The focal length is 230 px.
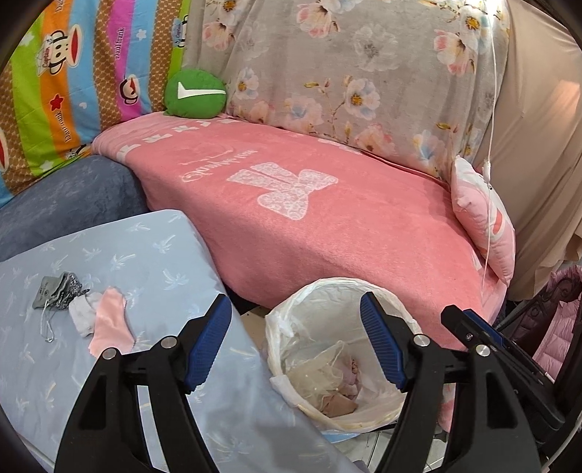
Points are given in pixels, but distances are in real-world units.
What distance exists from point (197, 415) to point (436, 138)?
3.483 feet

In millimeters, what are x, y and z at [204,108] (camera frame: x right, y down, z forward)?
(-455, -667, 993)

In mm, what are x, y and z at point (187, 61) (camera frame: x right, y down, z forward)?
(-584, -967, 880)

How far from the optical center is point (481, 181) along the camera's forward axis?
0.525 m

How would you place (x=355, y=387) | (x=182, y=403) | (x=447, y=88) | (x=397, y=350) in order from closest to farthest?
1. (x=182, y=403)
2. (x=397, y=350)
3. (x=355, y=387)
4. (x=447, y=88)

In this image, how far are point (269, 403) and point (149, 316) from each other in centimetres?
20.4

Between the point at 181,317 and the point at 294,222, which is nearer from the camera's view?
the point at 181,317

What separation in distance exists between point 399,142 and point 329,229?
63.3 centimetres

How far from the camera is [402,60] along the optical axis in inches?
23.30

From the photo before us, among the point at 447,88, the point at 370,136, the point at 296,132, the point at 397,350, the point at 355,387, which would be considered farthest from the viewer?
the point at 296,132

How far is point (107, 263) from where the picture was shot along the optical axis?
0.310 m

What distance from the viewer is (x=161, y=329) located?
0.258 meters

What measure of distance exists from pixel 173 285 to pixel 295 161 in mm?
516

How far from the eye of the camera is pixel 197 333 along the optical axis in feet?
0.278

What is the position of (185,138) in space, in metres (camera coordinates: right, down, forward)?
(-0.387, -0.356, 0.710)

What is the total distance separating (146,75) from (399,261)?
4.169 ft

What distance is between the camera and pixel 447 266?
41.7 centimetres

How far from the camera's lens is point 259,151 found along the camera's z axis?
700 millimetres

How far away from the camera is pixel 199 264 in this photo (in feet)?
1.199

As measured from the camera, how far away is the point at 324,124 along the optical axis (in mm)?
918

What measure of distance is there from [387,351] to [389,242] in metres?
0.404

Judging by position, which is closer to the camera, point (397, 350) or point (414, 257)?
point (397, 350)
